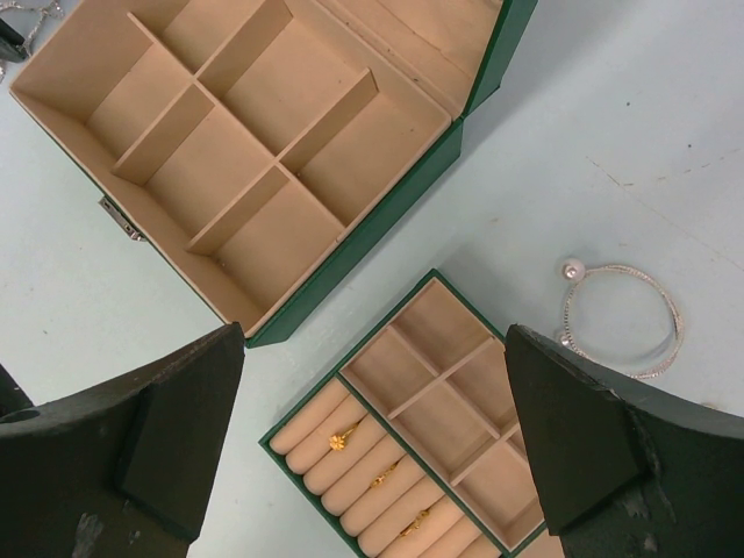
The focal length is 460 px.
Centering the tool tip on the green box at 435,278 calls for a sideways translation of 1.4 inches to the right.
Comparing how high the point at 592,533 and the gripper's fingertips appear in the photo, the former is lower.
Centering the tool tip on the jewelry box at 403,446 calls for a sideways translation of 0.7 inches to the right.
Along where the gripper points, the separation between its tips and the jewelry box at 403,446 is 0.5 inches.
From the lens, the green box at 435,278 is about 10.9 inches away.
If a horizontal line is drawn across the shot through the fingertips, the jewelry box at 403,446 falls below it.
